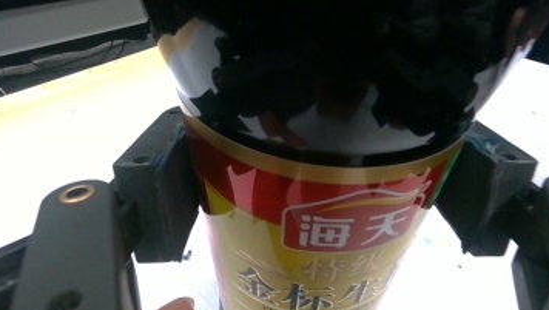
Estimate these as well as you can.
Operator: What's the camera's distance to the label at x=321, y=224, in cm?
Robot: Depth: 7.4 cm.
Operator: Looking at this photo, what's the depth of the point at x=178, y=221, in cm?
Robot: About 8.9 cm from the camera.
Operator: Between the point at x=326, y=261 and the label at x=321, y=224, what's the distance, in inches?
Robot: Looks like 0.5 in.
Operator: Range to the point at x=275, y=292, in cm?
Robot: It's about 9.3 cm away.
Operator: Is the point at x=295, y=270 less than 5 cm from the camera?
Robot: No.
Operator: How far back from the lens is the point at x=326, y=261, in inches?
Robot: The point at x=326, y=261 sits about 3.2 in away.
